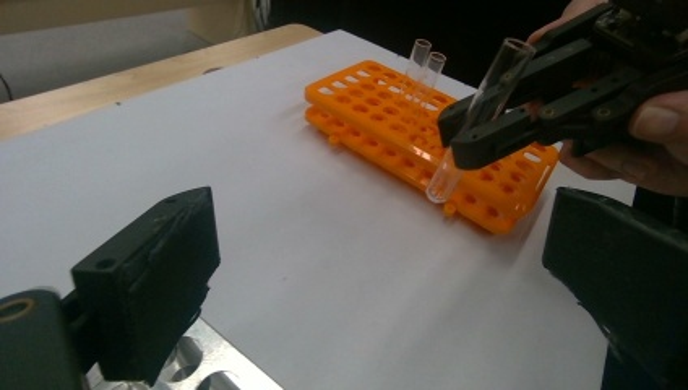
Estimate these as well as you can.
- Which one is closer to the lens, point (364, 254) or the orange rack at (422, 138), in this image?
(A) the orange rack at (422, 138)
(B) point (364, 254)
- (B)
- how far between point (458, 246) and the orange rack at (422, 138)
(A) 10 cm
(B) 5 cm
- (A)
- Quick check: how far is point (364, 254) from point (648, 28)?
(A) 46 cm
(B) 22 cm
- (B)
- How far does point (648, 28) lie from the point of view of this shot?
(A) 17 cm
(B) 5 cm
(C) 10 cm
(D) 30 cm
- (A)
